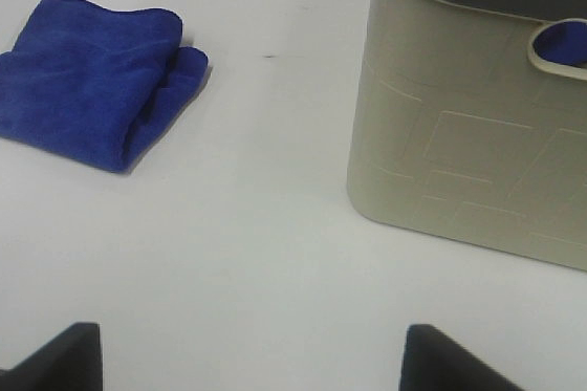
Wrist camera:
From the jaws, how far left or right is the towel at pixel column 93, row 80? 128 mm to the left, approximately.
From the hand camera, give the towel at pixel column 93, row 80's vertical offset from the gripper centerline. The towel at pixel column 93, row 80 is 28 mm up.
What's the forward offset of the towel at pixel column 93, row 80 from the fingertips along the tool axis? The towel at pixel column 93, row 80: 362 mm.
